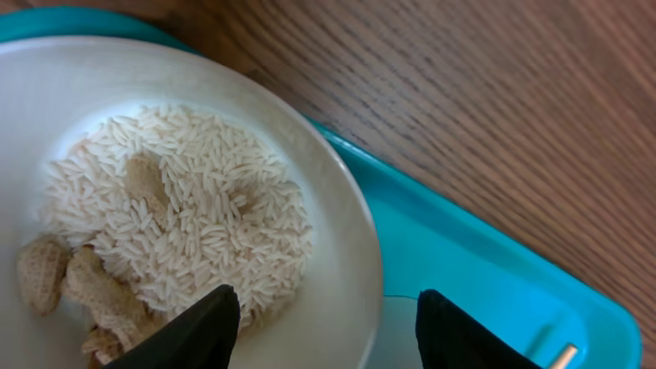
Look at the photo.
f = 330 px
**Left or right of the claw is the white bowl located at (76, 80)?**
left

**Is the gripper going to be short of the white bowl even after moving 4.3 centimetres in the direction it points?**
no

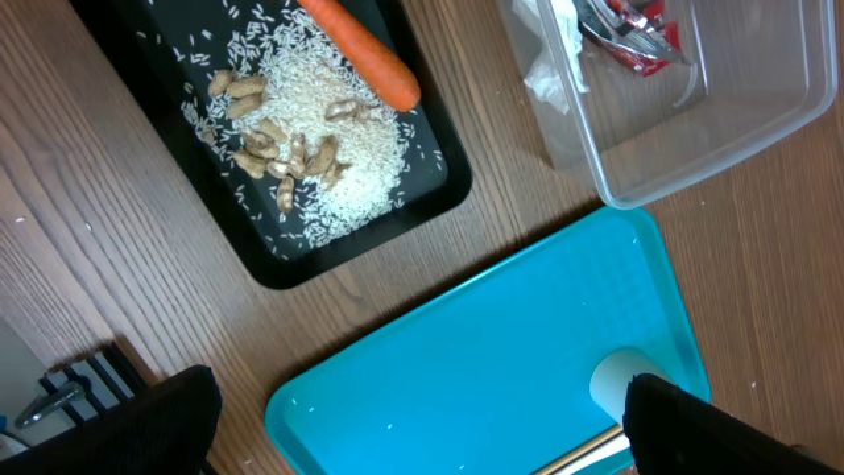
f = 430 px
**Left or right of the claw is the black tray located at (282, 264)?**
left

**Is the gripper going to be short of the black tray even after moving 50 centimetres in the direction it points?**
no

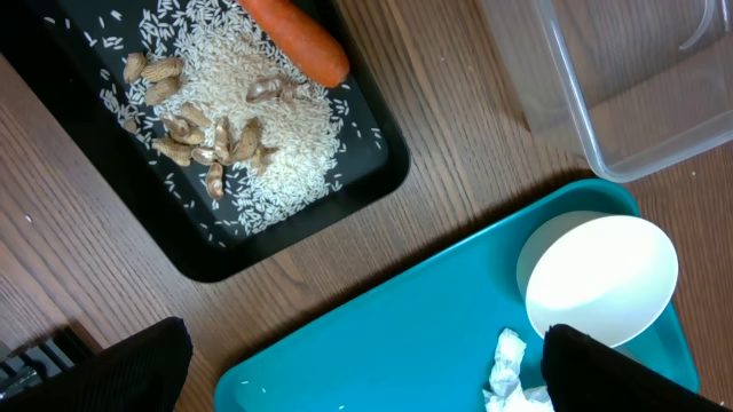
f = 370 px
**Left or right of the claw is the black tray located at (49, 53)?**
left

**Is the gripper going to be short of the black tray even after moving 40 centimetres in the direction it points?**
no

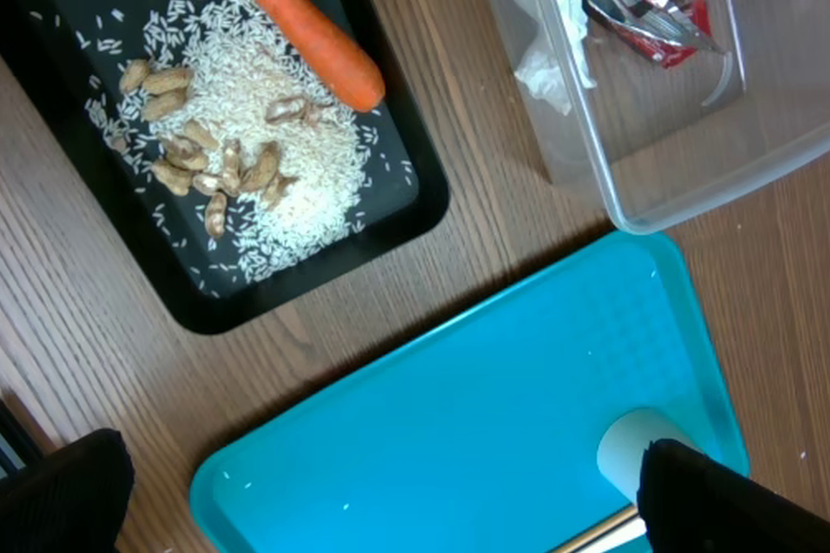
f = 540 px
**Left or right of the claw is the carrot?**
left

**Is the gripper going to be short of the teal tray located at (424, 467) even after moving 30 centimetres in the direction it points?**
no

